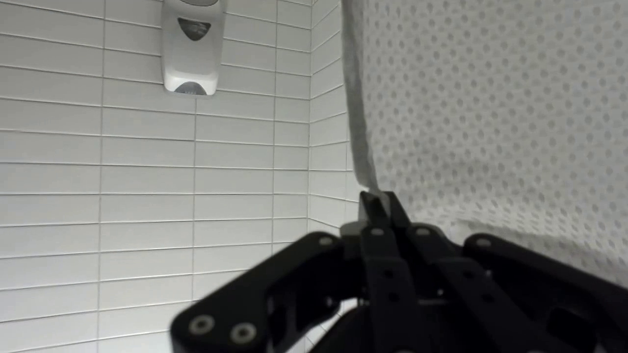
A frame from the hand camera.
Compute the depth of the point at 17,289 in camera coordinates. About 82.3 cm.
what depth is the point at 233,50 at Roughly 102.1 cm from the viewpoint.
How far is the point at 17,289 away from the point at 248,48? Close to 82.3 cm.
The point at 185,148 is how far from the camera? 96.6 cm or so.
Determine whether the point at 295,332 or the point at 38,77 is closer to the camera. The point at 295,332 is nearer.
